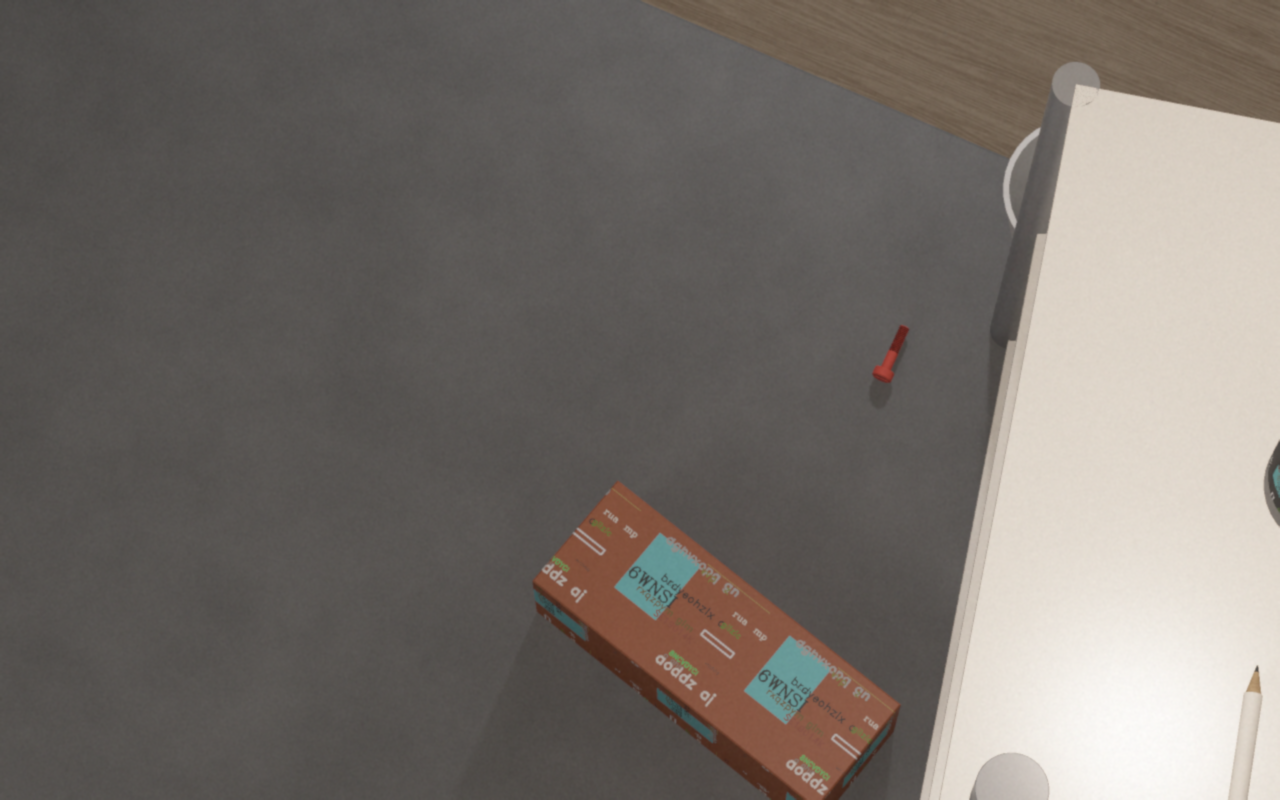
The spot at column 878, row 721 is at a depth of 2.10m.
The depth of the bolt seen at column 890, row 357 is 2.22m.
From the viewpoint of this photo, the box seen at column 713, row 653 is 2.11m away.
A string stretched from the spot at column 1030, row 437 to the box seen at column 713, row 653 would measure 0.34m.
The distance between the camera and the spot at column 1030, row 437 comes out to 1.81m.
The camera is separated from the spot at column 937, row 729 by 2.15m.
